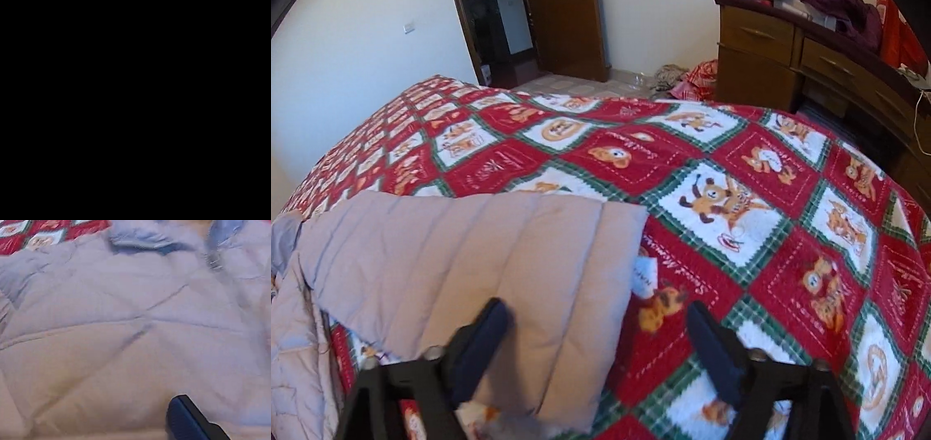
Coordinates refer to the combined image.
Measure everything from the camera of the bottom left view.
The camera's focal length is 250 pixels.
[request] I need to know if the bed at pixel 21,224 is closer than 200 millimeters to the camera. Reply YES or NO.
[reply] NO
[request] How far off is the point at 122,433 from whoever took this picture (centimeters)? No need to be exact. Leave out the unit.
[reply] 12
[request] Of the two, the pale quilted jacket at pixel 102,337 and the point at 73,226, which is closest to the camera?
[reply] pale quilted jacket at pixel 102,337
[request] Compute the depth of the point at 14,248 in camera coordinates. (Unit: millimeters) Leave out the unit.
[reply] 408
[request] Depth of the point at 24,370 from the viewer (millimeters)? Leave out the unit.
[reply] 147
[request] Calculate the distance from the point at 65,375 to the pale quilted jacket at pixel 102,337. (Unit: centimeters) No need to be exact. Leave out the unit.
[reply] 4
